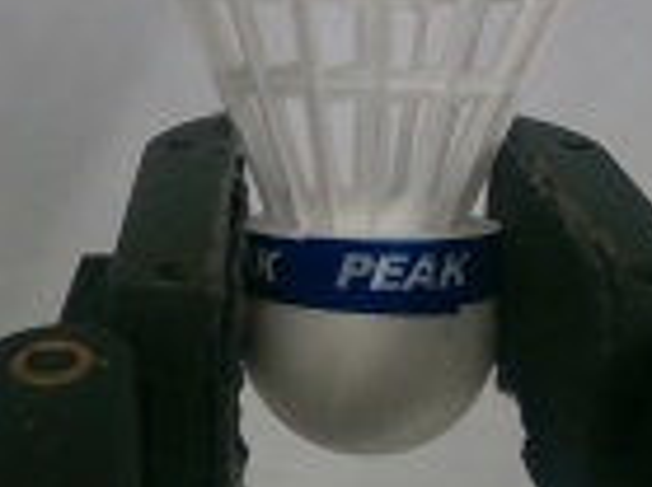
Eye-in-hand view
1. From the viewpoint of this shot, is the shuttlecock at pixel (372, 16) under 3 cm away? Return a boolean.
False
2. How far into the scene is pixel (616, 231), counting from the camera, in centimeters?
It's roughly 7.8 cm from the lens.
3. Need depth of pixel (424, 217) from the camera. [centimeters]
Approximately 8.4 cm.
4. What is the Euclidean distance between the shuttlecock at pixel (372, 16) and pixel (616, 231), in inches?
The distance is about 1.0 in.
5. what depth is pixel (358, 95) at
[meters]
The camera is 0.080 m from pixel (358, 95).
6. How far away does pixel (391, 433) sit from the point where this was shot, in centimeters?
8.8 cm from the camera.
